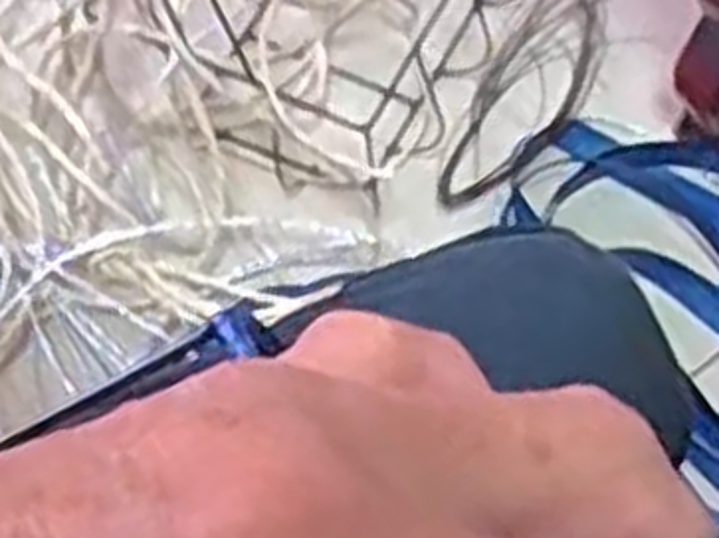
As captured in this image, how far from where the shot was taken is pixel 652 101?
1.017 m

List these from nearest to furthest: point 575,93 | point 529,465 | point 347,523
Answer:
point 347,523
point 529,465
point 575,93

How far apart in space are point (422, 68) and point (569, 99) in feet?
0.350

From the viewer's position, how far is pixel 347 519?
6.01 inches

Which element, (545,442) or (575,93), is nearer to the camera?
(545,442)

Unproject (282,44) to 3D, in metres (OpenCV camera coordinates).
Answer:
(-0.053, -0.156, 1.024)

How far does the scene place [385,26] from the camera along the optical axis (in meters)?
1.072

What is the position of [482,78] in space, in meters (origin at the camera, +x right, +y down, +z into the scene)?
(0.087, -0.135, 1.030)

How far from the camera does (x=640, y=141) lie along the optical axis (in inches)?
38.81

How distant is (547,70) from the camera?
40.55 inches

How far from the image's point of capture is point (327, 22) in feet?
3.419

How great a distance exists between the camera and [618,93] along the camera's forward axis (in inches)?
40.05

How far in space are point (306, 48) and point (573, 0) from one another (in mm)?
195

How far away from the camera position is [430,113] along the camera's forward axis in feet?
3.349

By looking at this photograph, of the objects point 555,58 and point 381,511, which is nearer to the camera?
point 381,511

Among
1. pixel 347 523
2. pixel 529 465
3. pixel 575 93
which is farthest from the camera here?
pixel 575 93

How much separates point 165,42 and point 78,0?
0.074m

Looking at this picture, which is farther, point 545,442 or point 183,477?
point 545,442

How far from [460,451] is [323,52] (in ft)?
2.835

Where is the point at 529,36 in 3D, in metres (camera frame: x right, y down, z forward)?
(0.121, -0.165, 1.034)

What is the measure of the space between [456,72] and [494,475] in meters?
0.863

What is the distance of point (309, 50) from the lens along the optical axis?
103.3 centimetres

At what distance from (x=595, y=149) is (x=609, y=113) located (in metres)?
0.055
